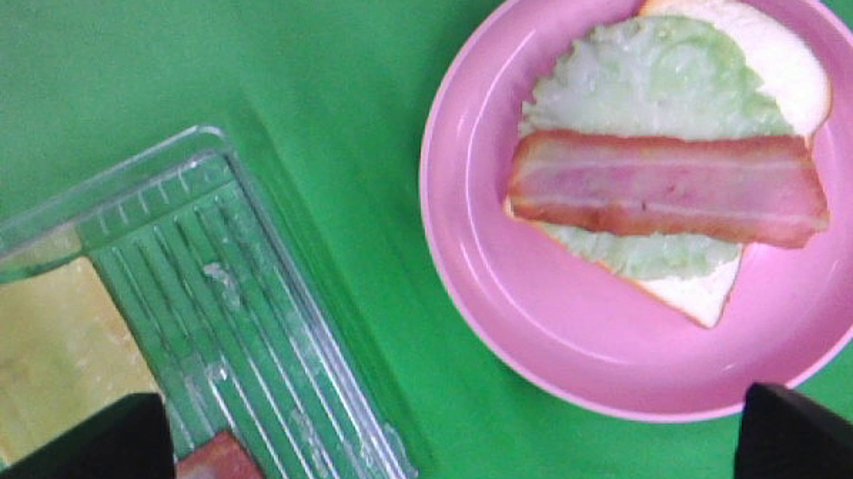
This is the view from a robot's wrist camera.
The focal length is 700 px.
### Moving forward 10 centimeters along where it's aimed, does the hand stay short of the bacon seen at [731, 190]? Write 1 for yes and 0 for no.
1

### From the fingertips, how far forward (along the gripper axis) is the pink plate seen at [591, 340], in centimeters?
19.1

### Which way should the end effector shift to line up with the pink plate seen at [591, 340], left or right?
right

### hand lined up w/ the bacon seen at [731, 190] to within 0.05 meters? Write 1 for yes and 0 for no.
0

